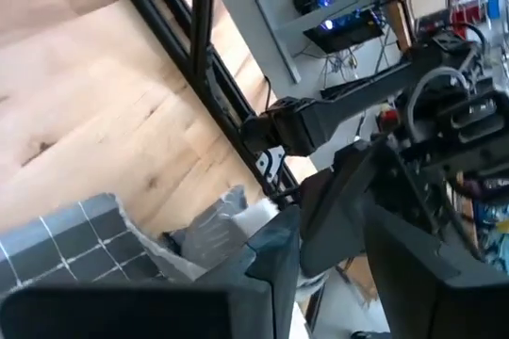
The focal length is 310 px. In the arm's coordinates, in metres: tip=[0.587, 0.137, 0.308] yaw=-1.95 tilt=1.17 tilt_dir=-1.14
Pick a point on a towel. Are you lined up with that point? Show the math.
Towel: pixel (84, 246)
Spot straight below the gripper: (6, 256)
Gap right in the picture ≈ 0.057 m
Gap up in the picture ≈ 0.014 m
Picture right, in the arm's axes = (cos(yaw), sin(yaw)) = (cos(-1.95), sin(-1.95)) = (-0.370, -0.929)
Picture up, in the arm's axes = (-sin(yaw), cos(yaw)) = (0.929, -0.370)
Move = gap right · picture right + gap up · picture up = 0.057 · (-0.370, -0.929) + 0.014 · (0.929, -0.370) = (-0.008, -0.058) m
New position = tip + move = (0.587, 0.137) + (-0.008, -0.058) = (0.579, 0.079) m
Length of the move = √((-0.008)² + (-0.058)²) = 0.059 m
Lined up (within 0.02 m)? 0.059 ≥ 0.02, so no
